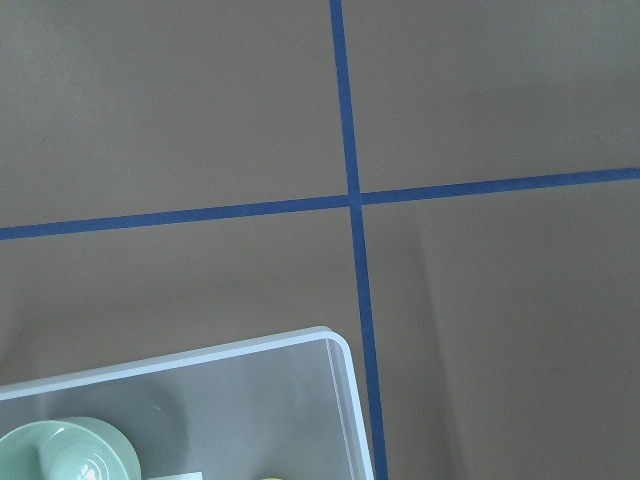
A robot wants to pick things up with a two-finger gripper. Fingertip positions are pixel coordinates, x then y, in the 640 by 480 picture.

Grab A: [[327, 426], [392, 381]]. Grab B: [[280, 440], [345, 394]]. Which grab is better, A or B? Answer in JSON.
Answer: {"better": "A", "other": "finger_hits_object"}

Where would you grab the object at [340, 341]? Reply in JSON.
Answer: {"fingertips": [[326, 377], [370, 343]]}

